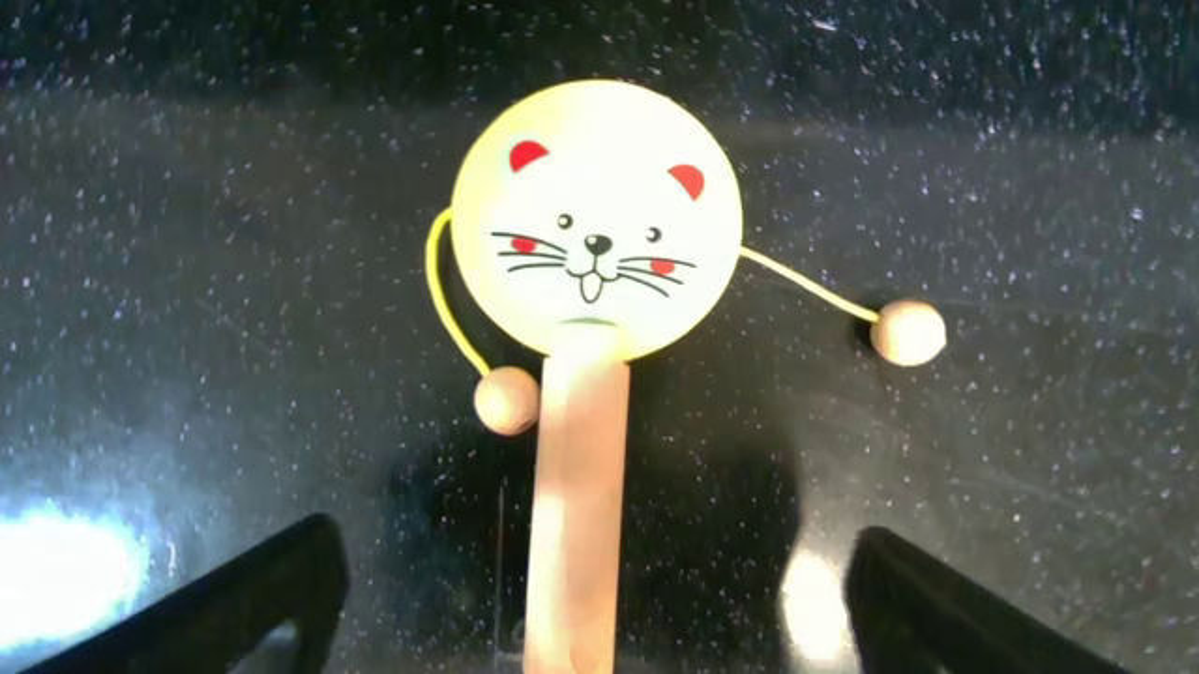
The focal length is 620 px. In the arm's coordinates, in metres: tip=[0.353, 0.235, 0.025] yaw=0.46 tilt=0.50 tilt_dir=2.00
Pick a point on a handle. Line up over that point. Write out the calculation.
Handle: pixel (570, 525)
Spot straight below the gripper: (598, 531)
Offset right in the picture: about -0.004 m
Offset up in the picture: about 0.001 m
Picture right, in the arm's axes = (cos(yaw), sin(yaw)) = (cos(0.46), sin(0.46)) = (0.896, 0.444)
Picture up, in the arm's axes = (-sin(yaw), cos(yaw)) = (-0.444, 0.896)
Move = offset right * picture right + offset up * picture up = -0.004 * (0.896, 0.444) + 0.001 * (-0.444, 0.896) = (-0.004, -0.001) m
Goal = tip + move = (0.353, 0.235) + (-0.004, -0.001) = (0.349, 0.234) m
Distance to move = sqrt((-0.004)^2 + (-0.001)^2) = 0.004 m
Lined up already (within 0.02 m)? 0.004 < 0.02, so yes
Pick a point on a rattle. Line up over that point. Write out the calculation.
Rattle: pixel (598, 221)
Spot straight below the gripper: (598, 531)
Offset right in the picture: about -0.001 m
Offset up in the picture: about 0.050 m
Picture right, in the arm's axes = (cos(yaw), sin(yaw)) = (cos(0.46), sin(0.46)) = (0.896, 0.444)
Picture up, in the arm's axes = (-sin(yaw), cos(yaw)) = (-0.444, 0.896)
Move = offset right * picture right + offset up * picture up = -0.001 * (0.896, 0.444) + 0.050 * (-0.444, 0.896) = (-0.023, 0.044) m
Goal = tip + move = (0.353, 0.235) + (-0.023, 0.044) = (0.330, 0.279) m
Distance to move = sqrt((-0.023)^2 + 0.044^2) = 0.050 m
Lined up already (within 0.02 m)? 0.050 >= 0.02, so no
